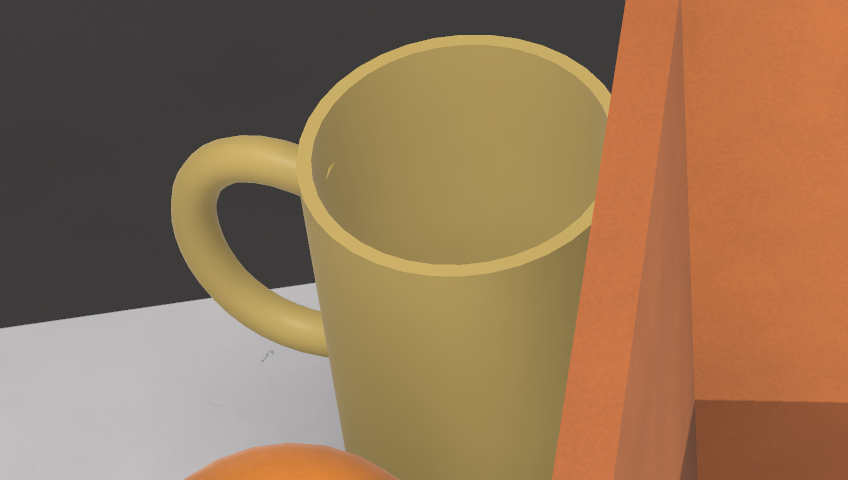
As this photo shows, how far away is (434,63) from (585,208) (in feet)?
0.15

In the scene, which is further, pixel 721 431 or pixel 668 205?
pixel 721 431

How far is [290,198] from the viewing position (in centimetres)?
79.8

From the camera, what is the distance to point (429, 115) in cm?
62.6

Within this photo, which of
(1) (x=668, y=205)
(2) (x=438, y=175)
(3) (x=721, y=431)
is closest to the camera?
(1) (x=668, y=205)

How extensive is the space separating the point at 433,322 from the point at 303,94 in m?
0.20

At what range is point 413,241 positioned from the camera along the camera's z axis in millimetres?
651

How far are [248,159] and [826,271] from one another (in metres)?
0.13

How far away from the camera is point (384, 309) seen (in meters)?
0.58

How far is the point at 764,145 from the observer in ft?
1.74

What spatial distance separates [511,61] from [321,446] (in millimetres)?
90

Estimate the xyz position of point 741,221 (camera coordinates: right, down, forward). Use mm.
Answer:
(58, -3, 546)

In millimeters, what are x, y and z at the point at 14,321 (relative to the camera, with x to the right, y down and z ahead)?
(-113, 23, 822)

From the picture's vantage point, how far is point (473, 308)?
0.58m

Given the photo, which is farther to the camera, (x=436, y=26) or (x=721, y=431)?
(x=436, y=26)

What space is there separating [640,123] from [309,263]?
1.122ft

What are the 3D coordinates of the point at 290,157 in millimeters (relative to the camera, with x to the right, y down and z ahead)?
(-27, -17, 611)

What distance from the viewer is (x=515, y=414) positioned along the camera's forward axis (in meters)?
0.60

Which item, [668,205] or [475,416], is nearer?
[668,205]

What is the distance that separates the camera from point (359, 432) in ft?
2.06

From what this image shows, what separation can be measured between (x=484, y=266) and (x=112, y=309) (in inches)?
10.65

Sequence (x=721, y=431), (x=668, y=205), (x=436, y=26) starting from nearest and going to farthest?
(x=668, y=205)
(x=721, y=431)
(x=436, y=26)

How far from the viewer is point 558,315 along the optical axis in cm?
58.6
